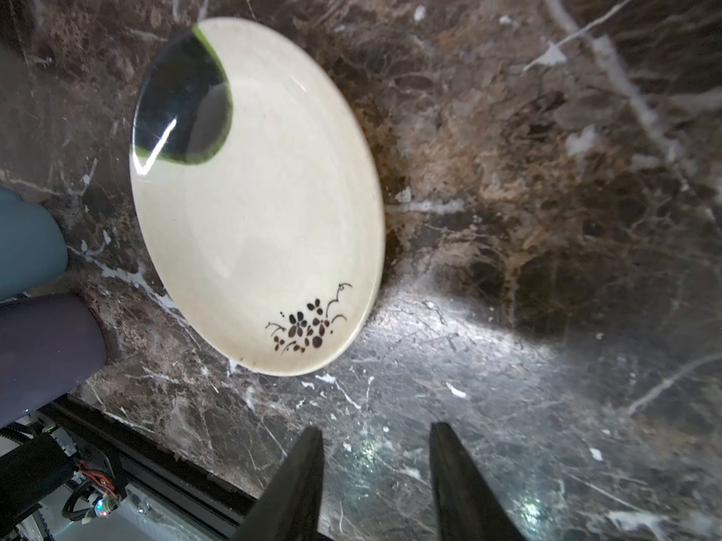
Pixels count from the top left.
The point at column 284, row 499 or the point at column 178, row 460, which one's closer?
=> The point at column 284, row 499.
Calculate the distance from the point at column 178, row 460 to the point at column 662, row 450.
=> 14.4 inches.
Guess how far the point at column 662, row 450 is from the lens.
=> 4.2 inches.
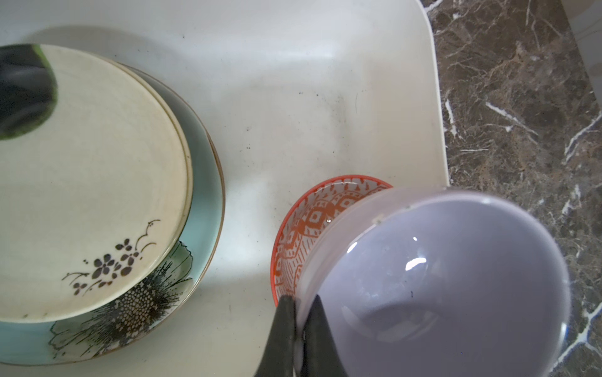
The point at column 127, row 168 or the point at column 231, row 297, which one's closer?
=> The point at column 127, row 168.
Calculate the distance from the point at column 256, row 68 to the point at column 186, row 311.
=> 8.3 inches.
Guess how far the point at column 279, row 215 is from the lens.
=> 7.6 inches.
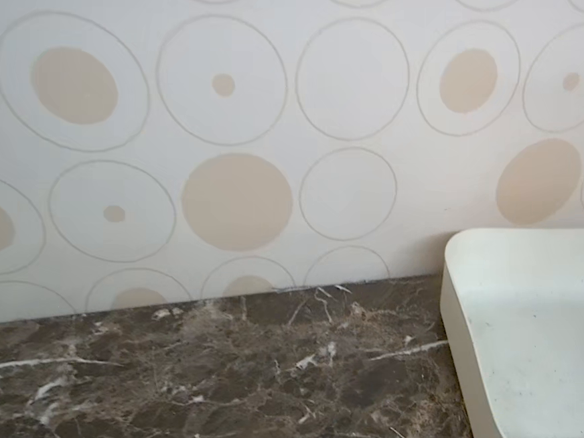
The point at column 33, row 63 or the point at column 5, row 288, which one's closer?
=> The point at column 33, row 63.
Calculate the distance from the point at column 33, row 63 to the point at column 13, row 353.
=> 9.5 inches.
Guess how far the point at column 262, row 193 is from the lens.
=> 18.1 inches.
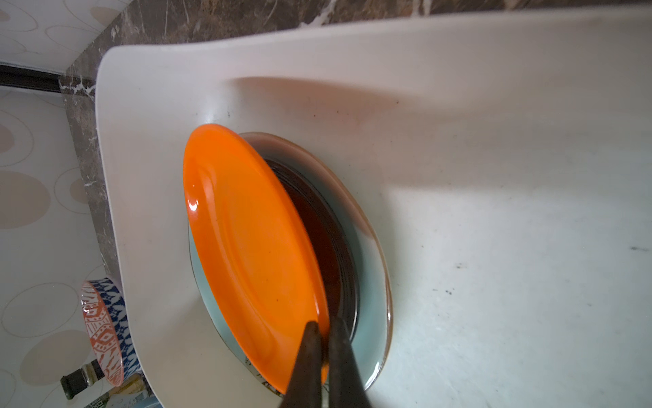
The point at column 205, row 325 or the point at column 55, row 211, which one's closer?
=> The point at column 205, row 325.
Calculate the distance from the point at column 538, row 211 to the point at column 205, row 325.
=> 11.3 inches.
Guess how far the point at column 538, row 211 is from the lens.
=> 3.8 inches.
